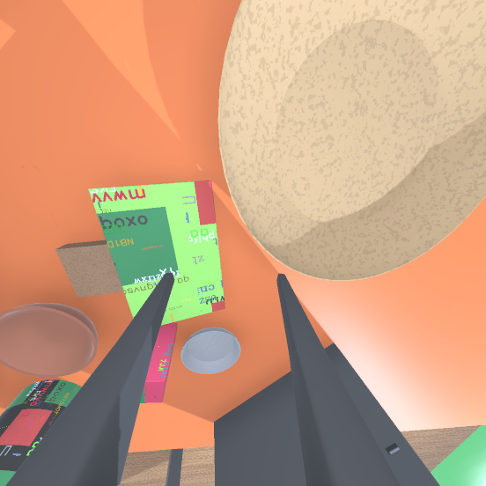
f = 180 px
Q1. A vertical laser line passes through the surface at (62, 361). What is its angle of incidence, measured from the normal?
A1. roughly 57 deg

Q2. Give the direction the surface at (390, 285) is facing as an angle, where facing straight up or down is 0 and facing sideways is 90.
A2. roughly 0 deg

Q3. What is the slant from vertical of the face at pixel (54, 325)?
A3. roughly 90 deg

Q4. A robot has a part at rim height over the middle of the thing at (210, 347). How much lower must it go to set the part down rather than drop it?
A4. roughly 1.1 cm

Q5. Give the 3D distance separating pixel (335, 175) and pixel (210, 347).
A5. roughly 22.9 cm

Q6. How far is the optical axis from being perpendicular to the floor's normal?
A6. roughly 67 deg

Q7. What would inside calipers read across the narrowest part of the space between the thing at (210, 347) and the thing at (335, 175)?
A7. roughly 10.4 cm

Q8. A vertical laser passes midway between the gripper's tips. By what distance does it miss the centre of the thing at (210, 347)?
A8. roughly 11.7 cm

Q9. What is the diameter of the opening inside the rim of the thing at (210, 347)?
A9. roughly 6.6 cm

